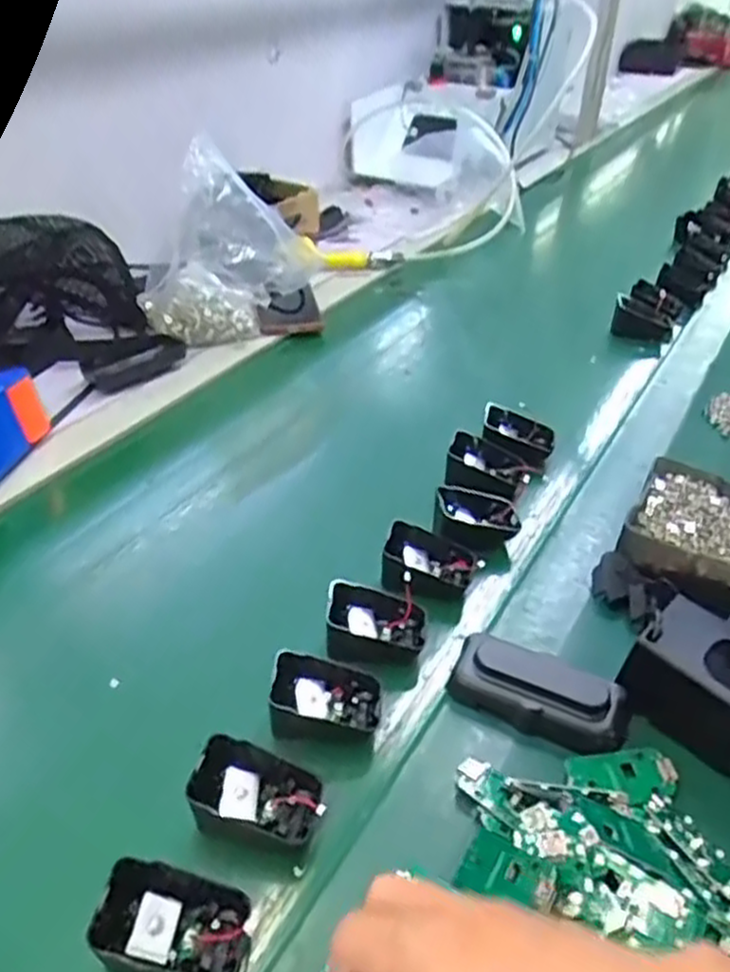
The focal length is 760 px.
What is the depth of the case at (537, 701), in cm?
47.4
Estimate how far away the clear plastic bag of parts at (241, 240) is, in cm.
85.0
